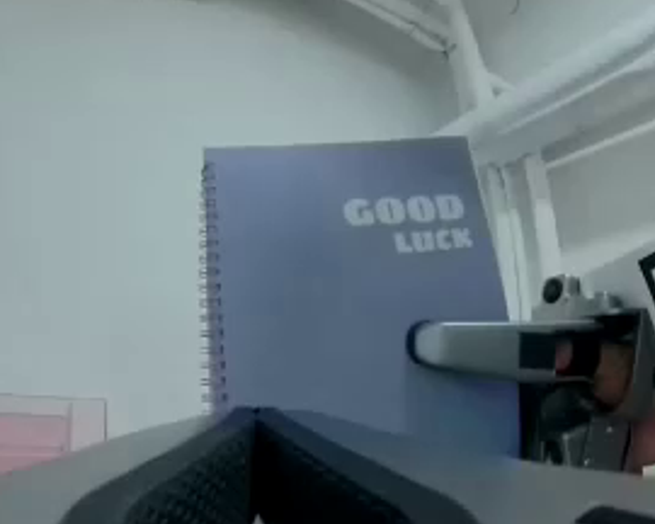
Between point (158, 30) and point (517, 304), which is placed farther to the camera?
point (517, 304)

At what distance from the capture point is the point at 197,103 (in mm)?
1228

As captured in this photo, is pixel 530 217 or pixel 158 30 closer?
pixel 158 30

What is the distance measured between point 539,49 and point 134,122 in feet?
6.265

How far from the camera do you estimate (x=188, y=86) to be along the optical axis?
1221 mm

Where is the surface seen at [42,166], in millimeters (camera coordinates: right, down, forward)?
(-872, -292, 891)

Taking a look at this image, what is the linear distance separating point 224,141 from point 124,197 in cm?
43.0

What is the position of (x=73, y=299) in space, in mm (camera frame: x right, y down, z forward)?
(-713, 121, 886)

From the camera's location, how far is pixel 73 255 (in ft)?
2.975

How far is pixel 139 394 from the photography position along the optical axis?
948 millimetres

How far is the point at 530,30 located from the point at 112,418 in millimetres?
2442

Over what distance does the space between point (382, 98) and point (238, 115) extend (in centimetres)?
83.9

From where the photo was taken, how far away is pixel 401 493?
0.074 m

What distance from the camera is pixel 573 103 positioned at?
1300 mm

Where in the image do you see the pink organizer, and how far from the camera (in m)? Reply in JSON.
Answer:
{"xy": [15, 440], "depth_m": 0.602}

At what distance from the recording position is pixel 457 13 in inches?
59.93

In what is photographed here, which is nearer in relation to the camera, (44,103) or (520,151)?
(44,103)

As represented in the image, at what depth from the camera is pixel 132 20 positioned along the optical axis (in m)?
1.144
